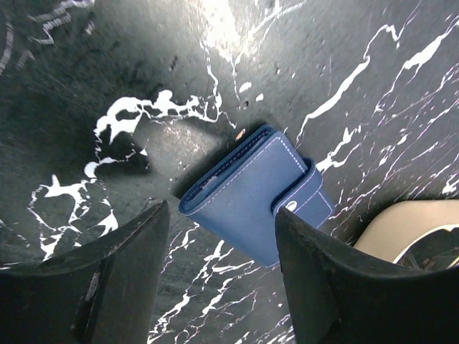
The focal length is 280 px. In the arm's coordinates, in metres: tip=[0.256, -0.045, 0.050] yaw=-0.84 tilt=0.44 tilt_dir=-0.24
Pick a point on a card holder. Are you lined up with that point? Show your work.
Card holder: pixel (237, 201)
Going straight down, the gripper lands at: (210, 190)
Offset right in the image ≈ 0.015 m
Offset up in the image ≈ -0.010 m
Image right, in the arm's axes = (cos(yaw), sin(yaw)) = (cos(-0.84), sin(-0.84)) = (0.667, -0.745)
Image up, in the arm's axes = (-sin(yaw), cos(yaw)) = (0.745, 0.667)
Move = offset right × image right + offset up × image up = 0.015 × (0.667, -0.745) + (-0.010) × (0.745, 0.667) = (0.003, -0.018) m
Goal = tip + move = (0.256, -0.045) + (0.003, -0.018) = (0.259, -0.063) m
Distance to move = √(0.003² + (-0.018)²) = 0.018 m
Lined up (within 0.02 m)? 0.018 < 0.02, so yes
